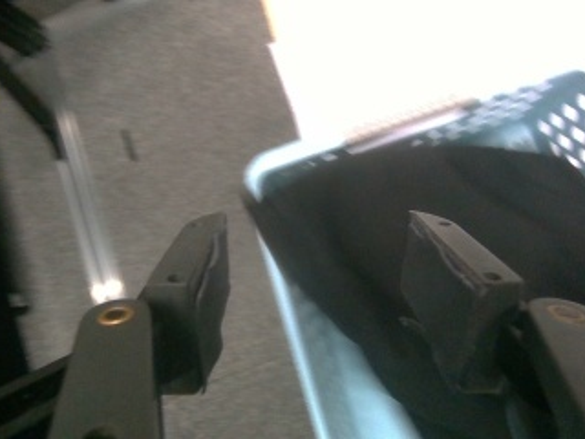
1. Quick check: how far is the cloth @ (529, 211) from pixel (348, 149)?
Somewhere around 12.5 cm.
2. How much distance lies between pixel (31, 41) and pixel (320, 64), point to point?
That's roughly 120.3 cm.
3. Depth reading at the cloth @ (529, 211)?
26.2 cm, roughly.
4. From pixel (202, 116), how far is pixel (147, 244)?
The distance is about 38.2 cm.
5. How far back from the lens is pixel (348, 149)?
Estimated at 25.4 cm.
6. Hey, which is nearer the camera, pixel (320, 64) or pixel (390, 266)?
Going with pixel (390, 266).
